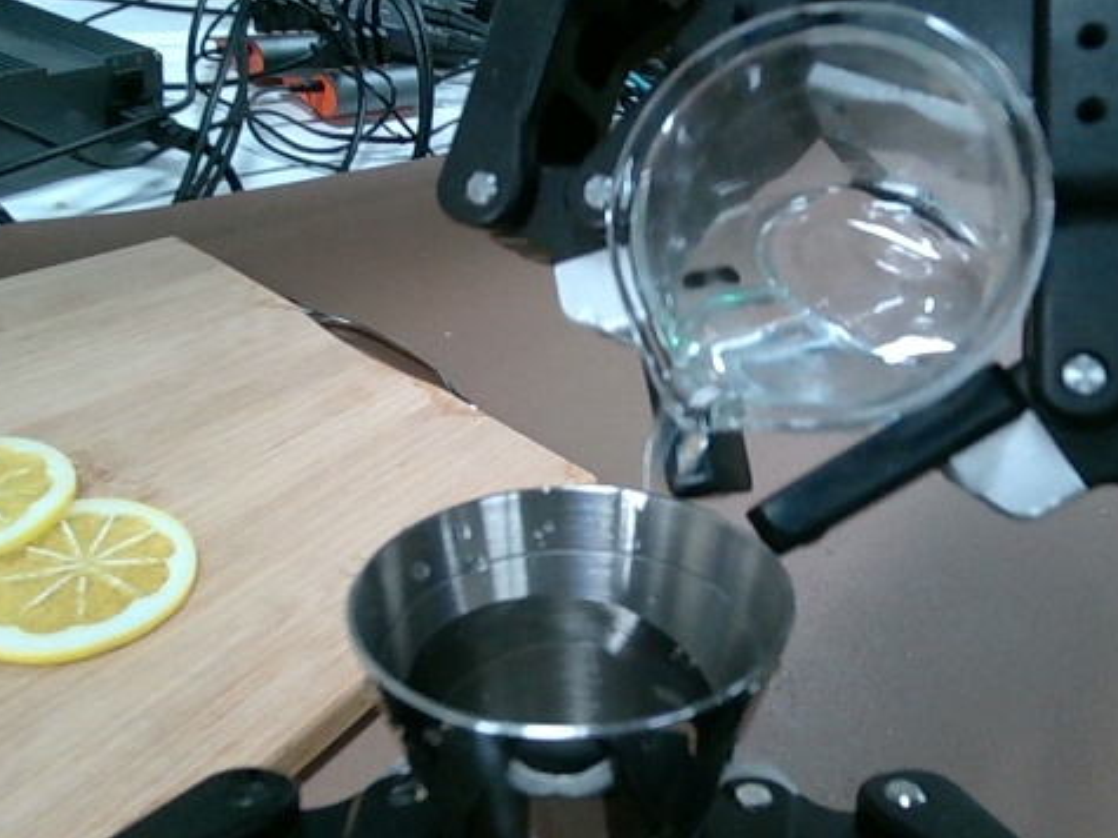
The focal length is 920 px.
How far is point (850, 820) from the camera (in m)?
0.11
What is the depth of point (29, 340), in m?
0.33
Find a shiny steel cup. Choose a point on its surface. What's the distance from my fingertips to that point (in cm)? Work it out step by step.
Where the fingertips would meet: pixel (590, 723), depth ≈ 16.4 cm
Shiny steel cup: pixel (570, 646), depth ≈ 11.7 cm
Ahead = object depth - fingertip depth = 11.7 - 16.4 = -4.7 cm
Right of the fingertips ≈ 0.0 cm
Down from the fingertips ≈ -2.8 cm
Total distance = √(ahead² + right² + down²) = √((-4.7)² + 0.0² + (-2.8)²) = 5.5 cm
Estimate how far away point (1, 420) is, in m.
0.29
